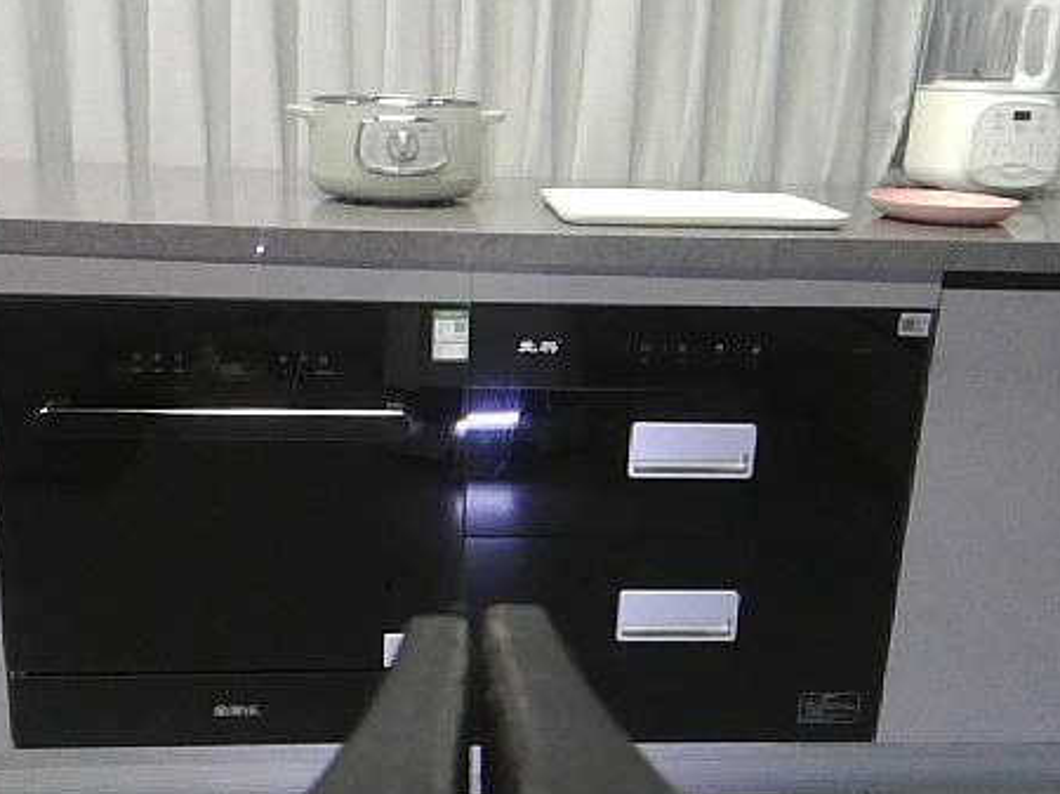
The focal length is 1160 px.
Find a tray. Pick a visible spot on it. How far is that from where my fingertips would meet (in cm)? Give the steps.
Where the fingertips would meet: at (467, 687), depth ≈ 12.0 cm
Tray: at (696, 206), depth ≈ 159.8 cm
Forward = object depth − fingertip depth = 159.8 − 12.0 = 147.8 cm
Right of the fingertips ≈ 31.7 cm
Down from the fingertips ≈ -29.2 cm
Distance = √(forward² + right² + down²) = √(147.8² + 31.7² + (-29.2)²) = 154.0 cm
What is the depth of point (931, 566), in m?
1.564
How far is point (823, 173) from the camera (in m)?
2.021
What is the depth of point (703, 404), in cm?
147.7
